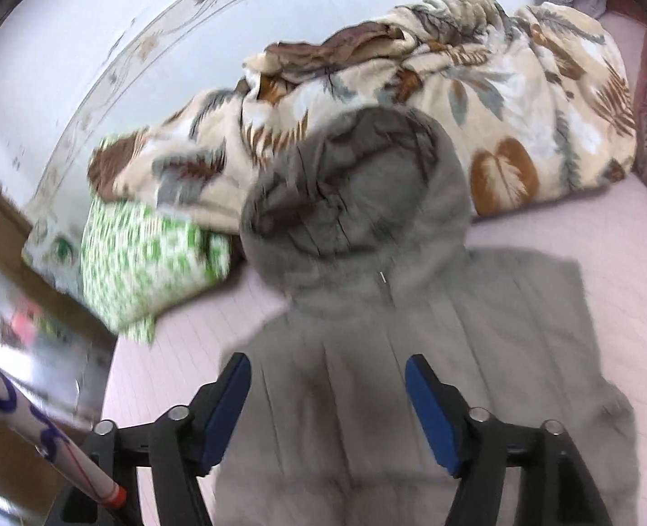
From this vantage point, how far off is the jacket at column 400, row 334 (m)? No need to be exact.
about 0.32 meters
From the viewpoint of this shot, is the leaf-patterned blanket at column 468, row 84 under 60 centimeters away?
yep
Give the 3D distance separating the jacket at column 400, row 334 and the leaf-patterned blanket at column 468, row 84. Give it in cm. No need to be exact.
about 38 centimeters
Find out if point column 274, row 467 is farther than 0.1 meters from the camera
yep
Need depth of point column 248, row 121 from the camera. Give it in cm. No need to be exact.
about 40 centimeters
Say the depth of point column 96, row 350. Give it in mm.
about 814 millimeters
